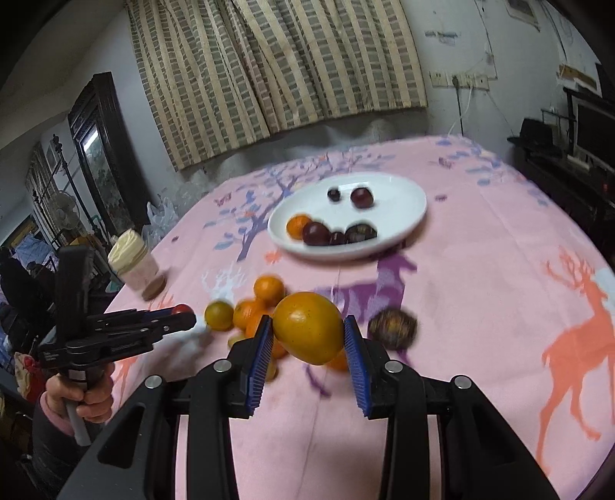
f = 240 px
Q: How wide should I open the fingers to get around the orange-yellow fruit located at (308,325) (m)?
A: 0.04 m
Q: Which is closest to the camera between the orange-yellow fruit located at (308,325) and the white plate?
A: The orange-yellow fruit
Q: what depth is the dark purple fruit located at (317,235) at
Give it in m.
A: 0.31 m
